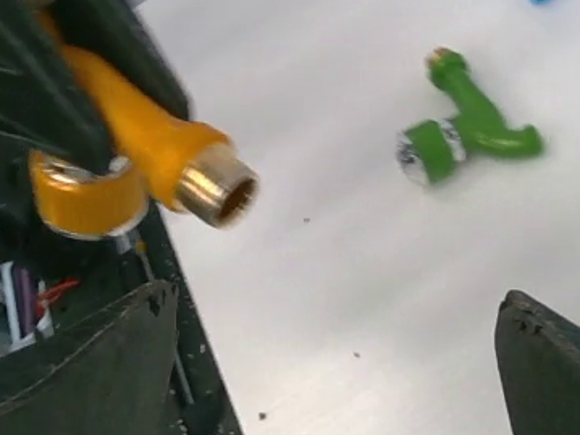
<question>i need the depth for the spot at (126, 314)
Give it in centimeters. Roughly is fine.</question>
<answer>Roughly 12cm from the viewpoint.</answer>
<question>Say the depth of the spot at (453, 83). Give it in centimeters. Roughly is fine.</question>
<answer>About 41cm.</answer>
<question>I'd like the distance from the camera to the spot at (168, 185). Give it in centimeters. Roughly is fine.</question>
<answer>Close to 18cm.</answer>
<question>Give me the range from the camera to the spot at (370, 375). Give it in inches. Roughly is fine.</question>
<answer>That's 15in.</answer>
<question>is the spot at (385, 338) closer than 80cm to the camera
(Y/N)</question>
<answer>Y</answer>
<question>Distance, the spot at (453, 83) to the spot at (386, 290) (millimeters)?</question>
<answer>Close to 144mm.</answer>
